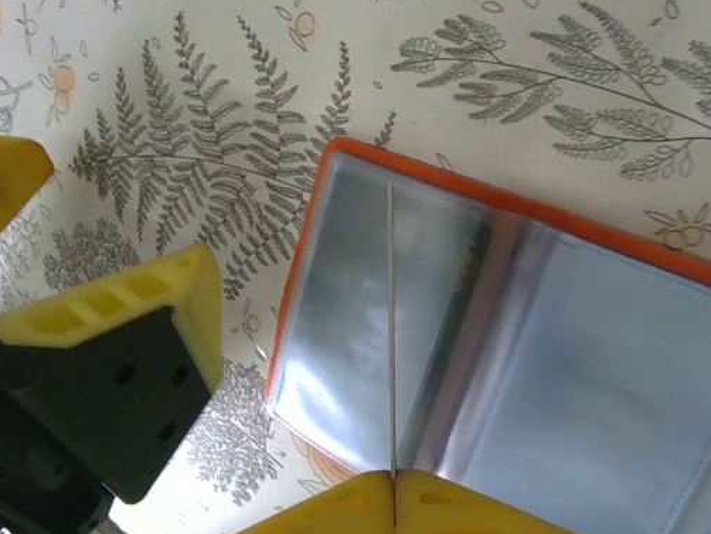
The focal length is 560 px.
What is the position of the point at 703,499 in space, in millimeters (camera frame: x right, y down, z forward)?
(91, 61, 136)

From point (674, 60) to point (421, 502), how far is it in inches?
4.71

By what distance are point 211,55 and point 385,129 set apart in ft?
0.25

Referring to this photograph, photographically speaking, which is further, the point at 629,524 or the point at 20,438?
the point at 629,524

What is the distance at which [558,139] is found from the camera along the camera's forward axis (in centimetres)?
14.6

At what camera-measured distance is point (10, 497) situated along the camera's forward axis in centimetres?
12.3

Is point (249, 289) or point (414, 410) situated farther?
point (249, 289)

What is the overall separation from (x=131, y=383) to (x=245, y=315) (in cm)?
8.1

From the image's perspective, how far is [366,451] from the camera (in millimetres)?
182

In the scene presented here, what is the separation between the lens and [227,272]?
21.2 cm

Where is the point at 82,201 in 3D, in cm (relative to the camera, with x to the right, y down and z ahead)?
(-12.0, -2.8, 25.0)

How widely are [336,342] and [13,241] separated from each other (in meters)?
0.19

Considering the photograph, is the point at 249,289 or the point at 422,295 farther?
the point at 249,289

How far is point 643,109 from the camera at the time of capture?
13.5cm

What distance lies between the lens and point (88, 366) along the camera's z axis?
11.9 centimetres

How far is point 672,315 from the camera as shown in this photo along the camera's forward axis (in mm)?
135

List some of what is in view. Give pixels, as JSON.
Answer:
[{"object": "thin card", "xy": [393, 317]}]

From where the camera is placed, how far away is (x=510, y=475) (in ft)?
0.51
